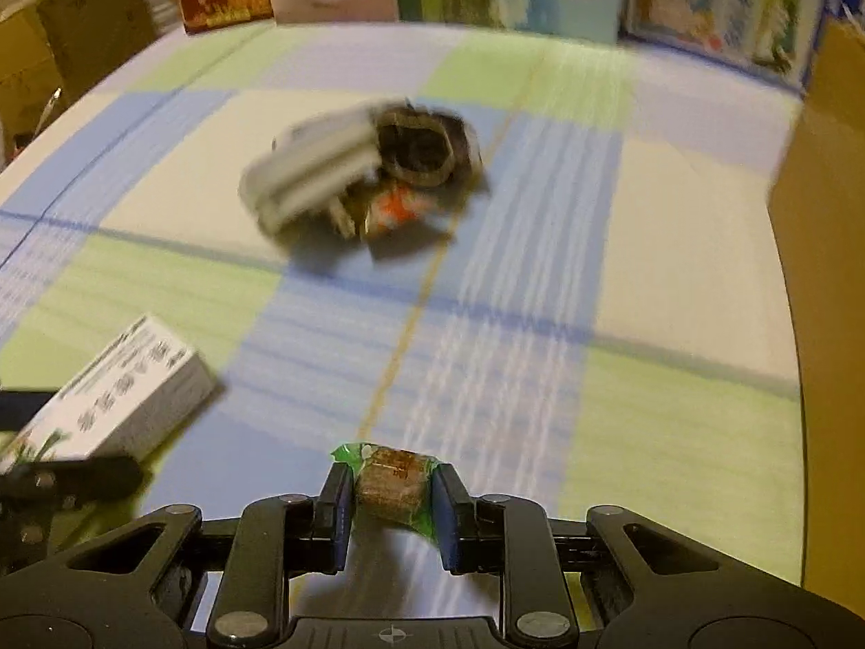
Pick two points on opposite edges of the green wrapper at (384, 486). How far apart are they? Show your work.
Physical span ~ 2.1 cm
Edges: (377, 517), (394, 449)
Apparent span = sqrt((394 - 377)**2 + (517 - 449)**2) = 70 px
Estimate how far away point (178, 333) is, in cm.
22.7
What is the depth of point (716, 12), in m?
0.319
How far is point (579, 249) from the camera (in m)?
0.234
